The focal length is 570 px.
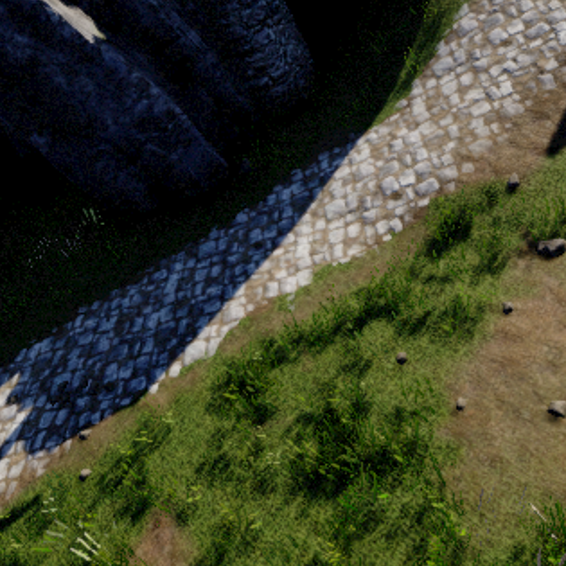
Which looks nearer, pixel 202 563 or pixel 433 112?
pixel 202 563

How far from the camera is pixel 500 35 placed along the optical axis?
38.8 ft

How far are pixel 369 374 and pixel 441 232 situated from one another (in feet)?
9.66

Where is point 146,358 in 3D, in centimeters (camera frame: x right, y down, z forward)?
(-250, 134, 1025)

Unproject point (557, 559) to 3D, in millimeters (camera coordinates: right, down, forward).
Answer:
(2663, 2708, 6170)

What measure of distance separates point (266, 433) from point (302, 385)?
2.97 feet

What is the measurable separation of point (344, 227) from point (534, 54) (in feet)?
15.9

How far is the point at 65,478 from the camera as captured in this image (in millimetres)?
8947

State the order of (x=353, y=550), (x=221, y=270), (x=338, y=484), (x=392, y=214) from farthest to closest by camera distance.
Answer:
(x=221, y=270) → (x=392, y=214) → (x=338, y=484) → (x=353, y=550)

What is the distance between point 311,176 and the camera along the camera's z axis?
12379 mm

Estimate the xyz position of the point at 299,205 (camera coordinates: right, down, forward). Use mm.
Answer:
(278, -1618, 11880)

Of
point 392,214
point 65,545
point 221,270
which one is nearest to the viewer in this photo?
point 65,545

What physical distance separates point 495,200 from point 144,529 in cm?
745

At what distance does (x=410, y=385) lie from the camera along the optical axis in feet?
26.9

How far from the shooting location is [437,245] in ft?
32.2

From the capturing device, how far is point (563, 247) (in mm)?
8913

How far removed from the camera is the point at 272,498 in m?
7.66

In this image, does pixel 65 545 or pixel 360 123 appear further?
pixel 360 123

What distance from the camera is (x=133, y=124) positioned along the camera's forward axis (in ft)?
39.3

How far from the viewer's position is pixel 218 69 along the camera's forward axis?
13.5m

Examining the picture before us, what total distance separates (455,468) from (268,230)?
6.08 m

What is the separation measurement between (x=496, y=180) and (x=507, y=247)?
1.42 meters

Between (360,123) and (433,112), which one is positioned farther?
(360,123)
